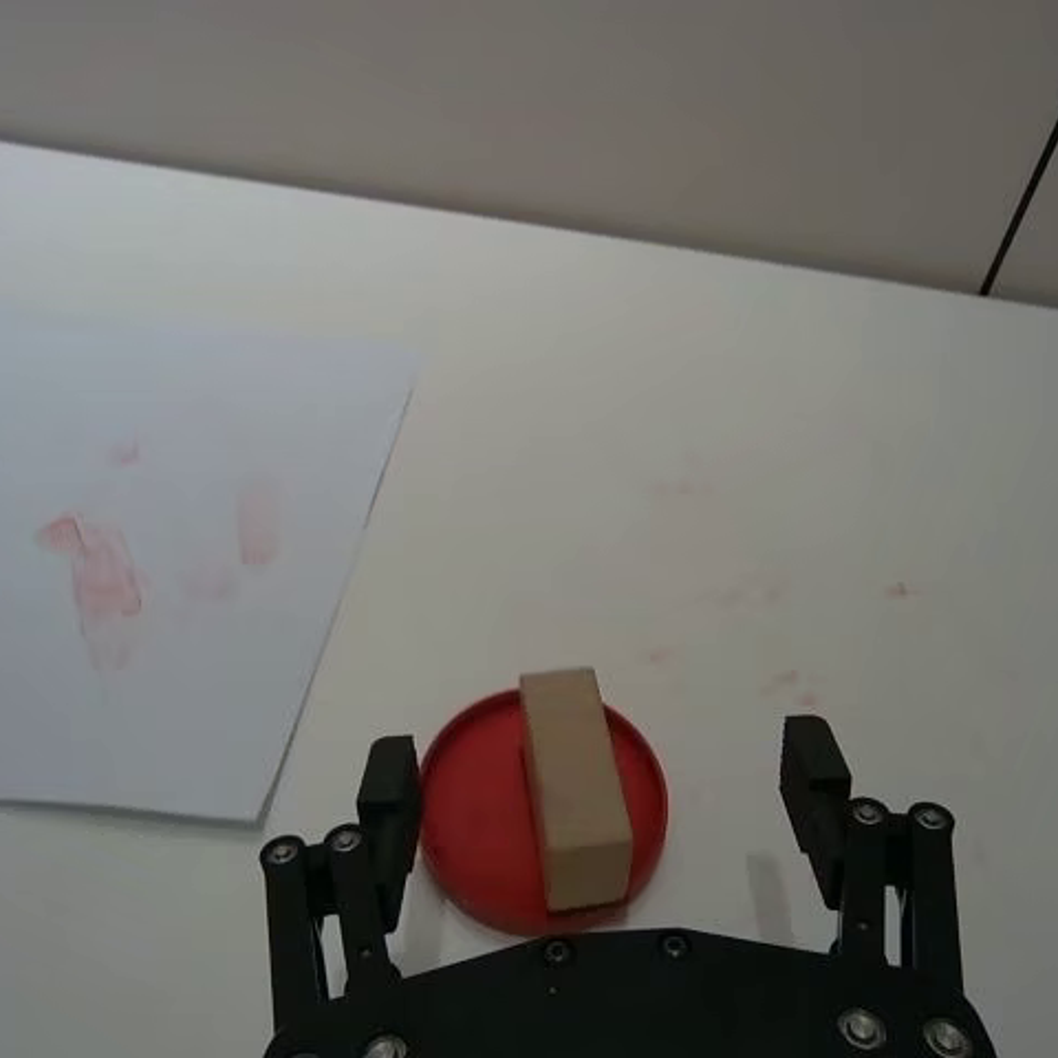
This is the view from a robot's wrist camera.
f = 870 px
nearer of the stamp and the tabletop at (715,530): The stamp
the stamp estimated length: 5.8cm
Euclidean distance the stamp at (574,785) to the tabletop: 13.5cm
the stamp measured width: 2.1cm
